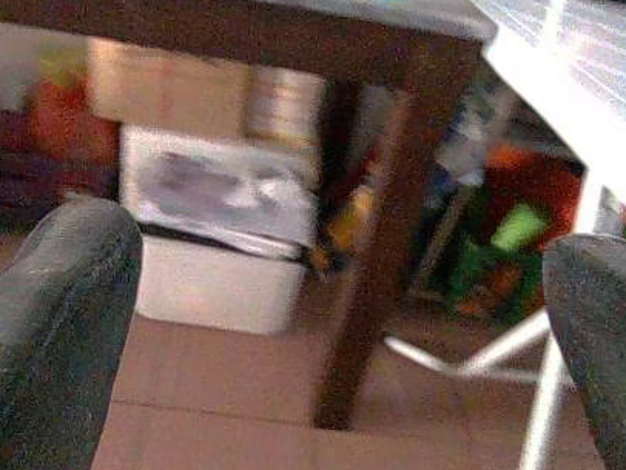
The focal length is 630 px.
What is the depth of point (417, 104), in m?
0.71
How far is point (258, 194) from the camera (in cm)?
109.2
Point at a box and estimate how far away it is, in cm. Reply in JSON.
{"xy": [154, 88], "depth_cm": 115.4}
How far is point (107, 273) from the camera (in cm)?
8.3
